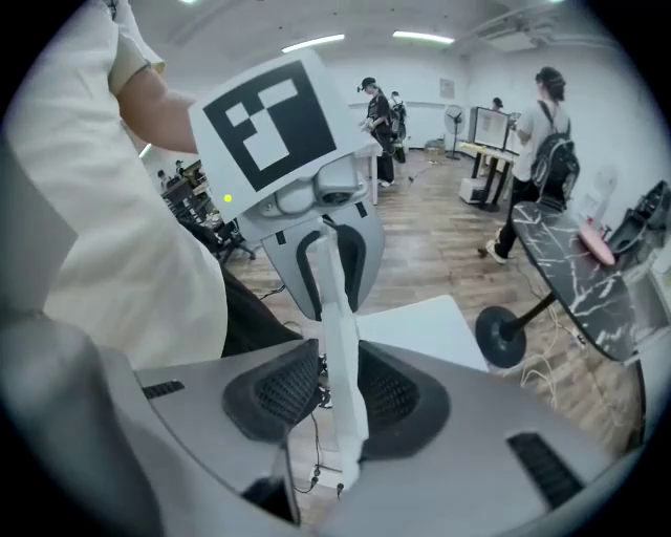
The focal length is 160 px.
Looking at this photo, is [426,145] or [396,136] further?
[426,145]

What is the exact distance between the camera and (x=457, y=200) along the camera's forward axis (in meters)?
1.766

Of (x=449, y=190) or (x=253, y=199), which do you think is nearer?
(x=253, y=199)

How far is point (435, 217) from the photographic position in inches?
62.31

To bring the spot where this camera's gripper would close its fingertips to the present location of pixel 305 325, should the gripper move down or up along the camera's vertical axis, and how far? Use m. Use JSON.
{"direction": "down", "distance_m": 0.314}

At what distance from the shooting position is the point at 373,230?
0.140m

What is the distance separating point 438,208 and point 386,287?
137.8cm

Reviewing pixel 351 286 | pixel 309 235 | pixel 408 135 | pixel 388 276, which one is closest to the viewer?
pixel 309 235

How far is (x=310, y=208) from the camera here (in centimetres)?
12.6

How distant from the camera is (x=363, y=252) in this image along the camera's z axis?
0.473 ft

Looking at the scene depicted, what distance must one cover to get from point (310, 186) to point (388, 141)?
93.34 inches

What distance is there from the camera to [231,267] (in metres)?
1.483

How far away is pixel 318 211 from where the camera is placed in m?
0.128

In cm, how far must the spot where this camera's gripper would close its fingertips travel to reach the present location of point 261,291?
127.4

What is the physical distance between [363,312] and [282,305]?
1.852 ft

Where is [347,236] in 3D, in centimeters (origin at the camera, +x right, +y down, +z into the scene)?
(0.9, -2.7, 14.1)

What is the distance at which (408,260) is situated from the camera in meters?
1.248

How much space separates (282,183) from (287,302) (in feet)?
3.578

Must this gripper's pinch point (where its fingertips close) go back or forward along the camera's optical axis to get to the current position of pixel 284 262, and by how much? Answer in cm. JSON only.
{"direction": "forward", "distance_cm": 2.8}

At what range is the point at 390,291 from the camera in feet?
3.581

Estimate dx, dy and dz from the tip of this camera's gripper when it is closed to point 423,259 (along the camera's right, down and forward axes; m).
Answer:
(0.720, -0.114, 1.123)

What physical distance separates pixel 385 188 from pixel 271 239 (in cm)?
253.9

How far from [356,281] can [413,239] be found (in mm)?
1455

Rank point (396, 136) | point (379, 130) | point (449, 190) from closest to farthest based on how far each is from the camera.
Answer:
point (379, 130)
point (396, 136)
point (449, 190)

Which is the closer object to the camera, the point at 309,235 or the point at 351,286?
the point at 309,235

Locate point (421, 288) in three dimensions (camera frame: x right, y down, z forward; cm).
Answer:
(60.8, 15.9, 105.9)

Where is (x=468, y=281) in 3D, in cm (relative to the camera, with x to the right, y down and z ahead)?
(100.2, 11.3, 101.5)
